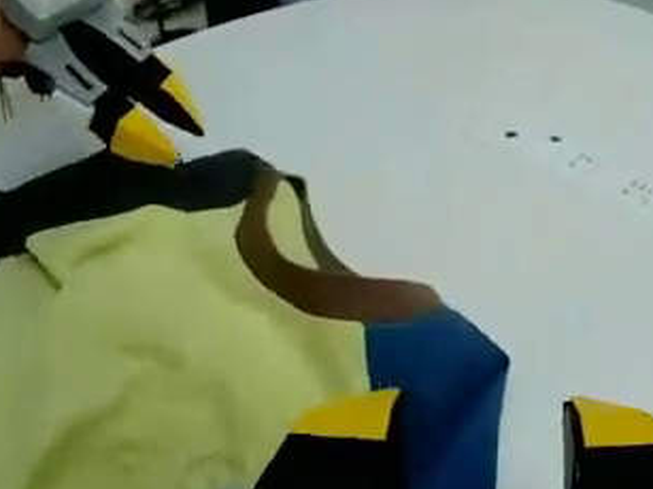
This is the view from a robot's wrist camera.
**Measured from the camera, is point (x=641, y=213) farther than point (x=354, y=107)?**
nope

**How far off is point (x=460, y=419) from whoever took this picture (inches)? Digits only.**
5.9

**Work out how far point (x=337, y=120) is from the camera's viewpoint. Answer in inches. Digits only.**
13.3

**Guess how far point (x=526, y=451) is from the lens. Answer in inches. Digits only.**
5.7

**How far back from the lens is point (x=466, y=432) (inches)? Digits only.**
5.8

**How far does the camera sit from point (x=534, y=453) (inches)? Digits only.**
5.6

